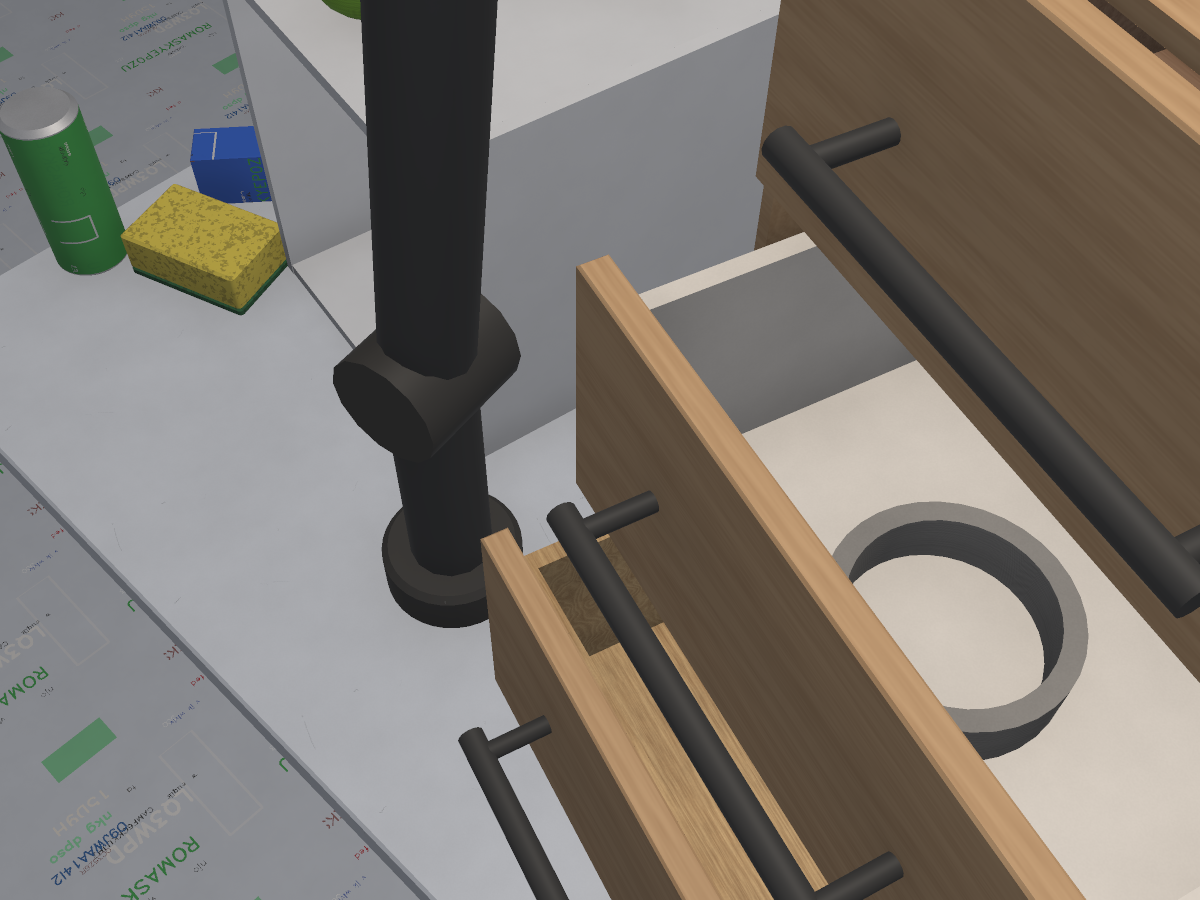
the surface at (1179, 161) z-depth: 11 in
more distant: the sponge at (206, 249) or the surface at (46, 852): the surface at (46, 852)
farthest of the surface at (662, 722) and the can at (63, 179): the can at (63, 179)
the surface at (843, 208) distance to camera: 13 in
the surface at (1066, 721) depth estimate: 18 in
the surface at (457, 532) range from camera: 29 in
camera depth of the surface at (1034, 427): 11 in
